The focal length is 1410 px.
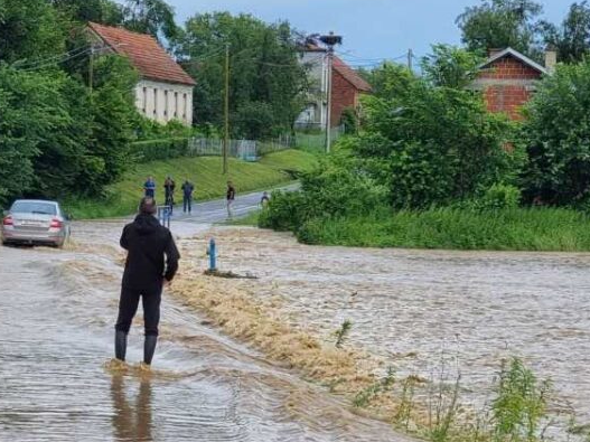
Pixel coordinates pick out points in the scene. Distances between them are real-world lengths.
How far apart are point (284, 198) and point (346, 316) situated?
31.8 meters

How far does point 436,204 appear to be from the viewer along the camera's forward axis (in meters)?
54.0

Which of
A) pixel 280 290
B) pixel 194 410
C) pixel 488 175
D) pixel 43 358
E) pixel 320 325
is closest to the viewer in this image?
pixel 194 410

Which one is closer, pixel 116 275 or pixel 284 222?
pixel 116 275

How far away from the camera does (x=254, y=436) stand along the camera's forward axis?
12.9 m

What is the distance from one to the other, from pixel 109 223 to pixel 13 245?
18873mm

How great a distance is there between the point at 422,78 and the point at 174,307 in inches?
1192

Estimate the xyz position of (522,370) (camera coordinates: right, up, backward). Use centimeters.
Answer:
(252, -168, -1599)

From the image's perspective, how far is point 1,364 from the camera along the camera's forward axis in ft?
55.1

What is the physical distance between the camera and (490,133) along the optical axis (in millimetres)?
53378

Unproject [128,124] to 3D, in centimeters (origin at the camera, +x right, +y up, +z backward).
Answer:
(-828, 480, -6999)

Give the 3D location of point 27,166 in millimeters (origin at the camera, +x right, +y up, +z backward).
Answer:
(-10843, 2249, -56703)

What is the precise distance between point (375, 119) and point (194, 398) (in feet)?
137

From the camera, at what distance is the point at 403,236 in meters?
51.4

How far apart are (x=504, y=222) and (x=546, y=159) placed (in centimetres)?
410

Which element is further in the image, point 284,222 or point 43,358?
point 284,222

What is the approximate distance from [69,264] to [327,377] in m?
16.2

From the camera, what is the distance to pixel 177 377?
53.5 feet

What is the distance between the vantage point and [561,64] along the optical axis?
5507cm

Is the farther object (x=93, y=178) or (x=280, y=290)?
(x=93, y=178)

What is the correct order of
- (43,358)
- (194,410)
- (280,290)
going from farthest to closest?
(280,290) > (43,358) > (194,410)

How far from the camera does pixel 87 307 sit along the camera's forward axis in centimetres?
2399

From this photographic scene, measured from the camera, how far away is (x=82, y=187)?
2587 inches
